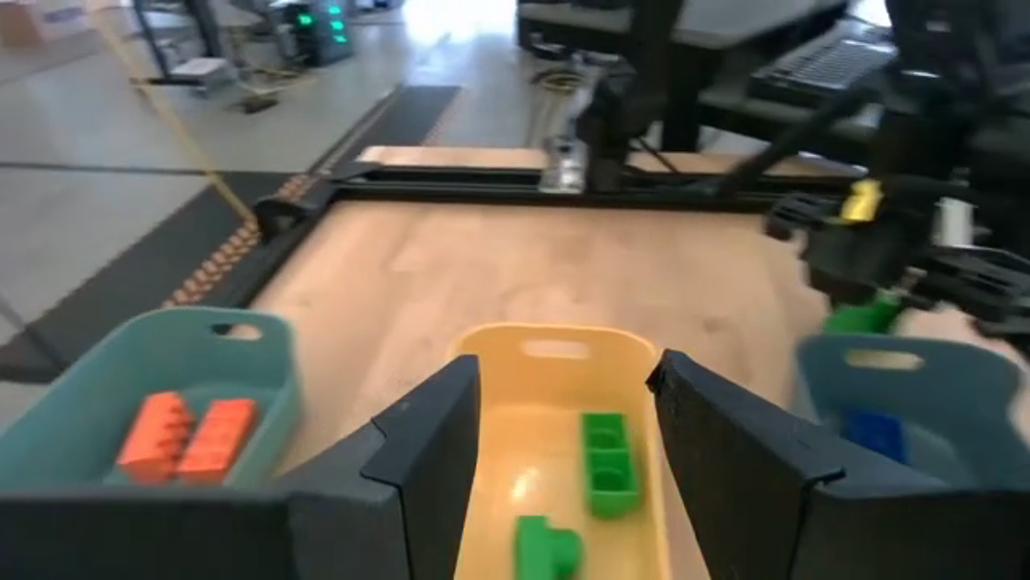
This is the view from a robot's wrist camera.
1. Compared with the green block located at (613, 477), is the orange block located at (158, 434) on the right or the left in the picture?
left
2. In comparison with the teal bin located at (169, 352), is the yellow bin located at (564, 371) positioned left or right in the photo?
right
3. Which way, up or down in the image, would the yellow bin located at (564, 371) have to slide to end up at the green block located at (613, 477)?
down
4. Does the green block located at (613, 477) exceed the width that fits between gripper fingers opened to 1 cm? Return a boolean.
true
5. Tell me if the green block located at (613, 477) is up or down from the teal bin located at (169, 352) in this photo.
down
